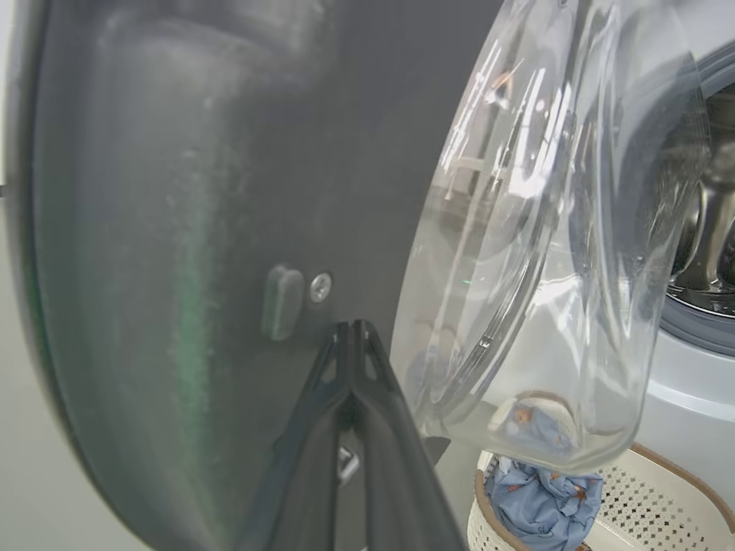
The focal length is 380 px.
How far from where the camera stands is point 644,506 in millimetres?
506

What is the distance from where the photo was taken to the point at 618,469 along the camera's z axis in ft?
1.68

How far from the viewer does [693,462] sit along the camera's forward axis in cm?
47.1

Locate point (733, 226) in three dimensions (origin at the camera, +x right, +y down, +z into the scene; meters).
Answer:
(0.598, -0.080, 0.608)

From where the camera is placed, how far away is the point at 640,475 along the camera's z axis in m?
0.50

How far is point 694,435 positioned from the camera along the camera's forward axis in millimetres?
456

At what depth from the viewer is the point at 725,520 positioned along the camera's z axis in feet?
1.39

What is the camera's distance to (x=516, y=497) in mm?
442

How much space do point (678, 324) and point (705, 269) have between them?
0.32 meters

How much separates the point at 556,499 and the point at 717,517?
192 mm

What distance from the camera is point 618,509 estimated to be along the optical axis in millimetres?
527

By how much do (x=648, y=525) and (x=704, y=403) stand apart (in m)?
0.20

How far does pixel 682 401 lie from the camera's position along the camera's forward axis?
45.3 centimetres

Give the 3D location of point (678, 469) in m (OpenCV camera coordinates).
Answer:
(0.393, 0.246, 0.476)

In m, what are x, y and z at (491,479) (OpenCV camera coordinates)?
(0.152, 0.252, 0.470)
